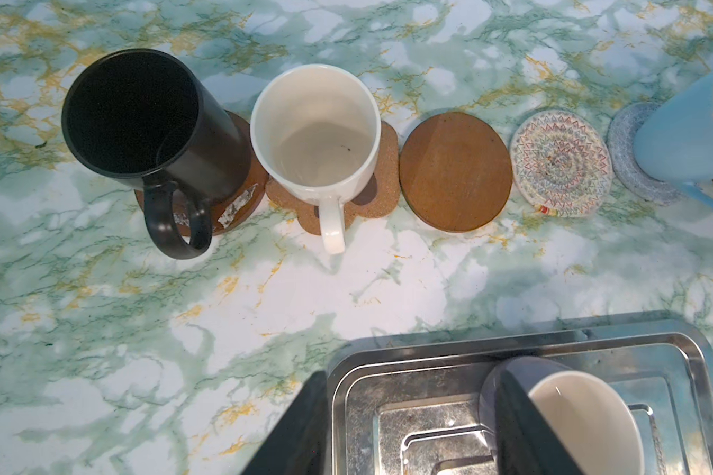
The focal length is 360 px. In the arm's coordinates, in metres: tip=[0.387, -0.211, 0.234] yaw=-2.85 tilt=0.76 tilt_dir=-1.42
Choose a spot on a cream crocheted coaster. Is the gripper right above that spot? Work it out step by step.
Cream crocheted coaster: pixel (560, 163)
Spot straight below the gripper: (367, 328)
Error right in the image ≈ 0.186 m
Error up in the image ≈ 0.145 m
Image right, in the arm's axes = (cos(yaw), sin(yaw)) = (cos(-2.85), sin(-2.85)) = (-0.958, -0.287)
Image up, in the arm's axes = (-sin(yaw), cos(yaw)) = (0.287, -0.958)
Move = error right × image right + error up × image up = 0.186 × (-0.958, -0.287) + 0.145 × (0.287, -0.958) = (-0.137, -0.192) m
Goal = tip + move = (0.387, -0.211) + (-0.137, -0.192) = (0.250, -0.403) m
Length of the move = √((-0.137)² + (-0.192)²) = 0.236 m
Lined up (within 0.02 m)? 0.236 ≥ 0.02, so no
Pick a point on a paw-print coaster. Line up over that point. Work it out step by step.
Paw-print coaster: pixel (373, 198)
Spot straight below the gripper: (367, 328)
Error right in the image ≈ 0.003 m
Error up in the image ≈ 0.107 m
Image right, in the arm's axes = (cos(yaw), sin(yaw)) = (cos(-2.85), sin(-2.85)) = (-0.958, -0.287)
Image up, in the arm's axes = (-sin(yaw), cos(yaw)) = (0.287, -0.958)
Move = error right × image right + error up × image up = 0.003 × (-0.958, -0.287) + 0.107 × (0.287, -0.958) = (0.028, -0.103) m
Goal = tip + move = (0.387, -0.211) + (0.028, -0.103) = (0.415, -0.314) m
Length of the move = √(0.028² + (-0.103)²) = 0.107 m
Already lined up (within 0.02 m)? 0.107 ≥ 0.02, so no
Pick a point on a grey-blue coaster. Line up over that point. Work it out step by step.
Grey-blue coaster: pixel (626, 149)
Spot straight below the gripper: (367, 328)
Error right in the image ≈ 0.259 m
Error up in the image ≈ 0.160 m
Image right, in the arm's axes = (cos(yaw), sin(yaw)) = (cos(-2.85), sin(-2.85)) = (-0.958, -0.287)
Image up, in the arm's axes = (-sin(yaw), cos(yaw)) = (0.287, -0.958)
Move = error right × image right + error up × image up = 0.259 × (-0.958, -0.287) + 0.160 × (0.287, -0.958) = (-0.202, -0.228) m
Goal = tip + move = (0.387, -0.211) + (-0.202, -0.228) = (0.185, -0.439) m
Length of the move = √((-0.202)² + (-0.228)²) = 0.305 m
Already lined up (within 0.02 m)? 0.305 ≥ 0.02, so no
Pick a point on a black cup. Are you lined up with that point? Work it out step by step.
Black cup: pixel (141, 121)
Spot straight below the gripper: (367, 328)
Error right in the image ≈ -0.179 m
Error up in the image ≈ 0.145 m
Image right, in the arm's axes = (cos(yaw), sin(yaw)) = (cos(-2.85), sin(-2.85)) = (-0.958, -0.287)
Image up, in the arm's axes = (-sin(yaw), cos(yaw)) = (0.287, -0.958)
Move = error right × image right + error up × image up = -0.179 × (-0.958, -0.287) + 0.145 × (0.287, -0.958) = (0.213, -0.088) m
Goal = tip + move = (0.387, -0.211) + (0.213, -0.088) = (0.600, -0.299) m
Length of the move = √(0.213² + (-0.088)²) = 0.230 m
Lined up (within 0.02 m)? 0.230 ≥ 0.02, so no
